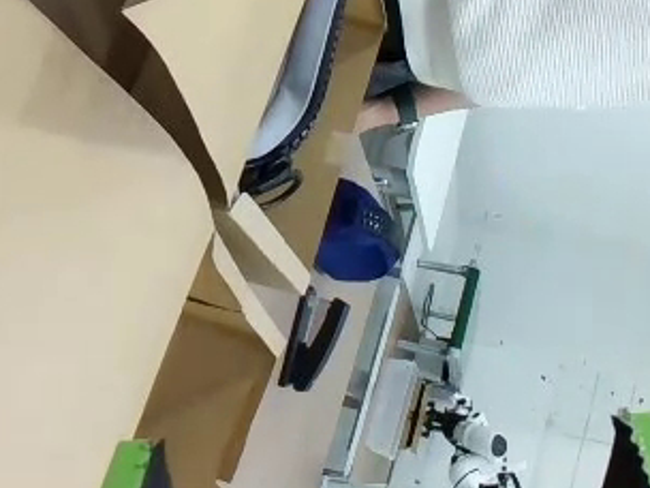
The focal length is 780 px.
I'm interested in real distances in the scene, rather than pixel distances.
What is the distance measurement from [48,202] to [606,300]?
12.073 feet

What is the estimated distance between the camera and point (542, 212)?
368.2 centimetres

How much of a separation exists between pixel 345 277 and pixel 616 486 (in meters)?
0.813

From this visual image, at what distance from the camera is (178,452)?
1.721ft

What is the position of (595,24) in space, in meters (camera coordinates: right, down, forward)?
(0.279, -0.228, 0.748)

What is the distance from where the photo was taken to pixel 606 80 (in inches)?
31.45

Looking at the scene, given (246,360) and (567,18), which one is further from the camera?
(567,18)

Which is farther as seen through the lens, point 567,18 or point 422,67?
point 422,67

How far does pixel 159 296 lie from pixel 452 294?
2.124m

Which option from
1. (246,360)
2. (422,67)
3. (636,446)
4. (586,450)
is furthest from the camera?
(586,450)

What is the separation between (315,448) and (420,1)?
24.68 inches

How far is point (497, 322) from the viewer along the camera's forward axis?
3.727m

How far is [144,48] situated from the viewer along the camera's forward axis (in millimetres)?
431

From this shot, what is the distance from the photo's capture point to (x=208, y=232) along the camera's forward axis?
37.6 cm

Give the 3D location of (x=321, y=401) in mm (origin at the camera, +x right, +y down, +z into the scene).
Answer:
(-5, 216, 1052)

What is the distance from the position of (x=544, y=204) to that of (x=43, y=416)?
3.565 meters

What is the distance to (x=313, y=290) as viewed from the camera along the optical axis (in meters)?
0.900

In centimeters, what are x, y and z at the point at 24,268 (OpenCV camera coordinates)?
(-10.2, 0.8, 25.0)

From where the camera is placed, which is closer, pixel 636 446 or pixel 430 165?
pixel 636 446

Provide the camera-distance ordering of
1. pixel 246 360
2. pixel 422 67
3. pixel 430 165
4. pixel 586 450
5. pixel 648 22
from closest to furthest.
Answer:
pixel 246 360
pixel 648 22
pixel 422 67
pixel 430 165
pixel 586 450

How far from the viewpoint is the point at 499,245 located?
378.8 centimetres

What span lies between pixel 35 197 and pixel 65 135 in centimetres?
2.5

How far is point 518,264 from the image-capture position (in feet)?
12.322
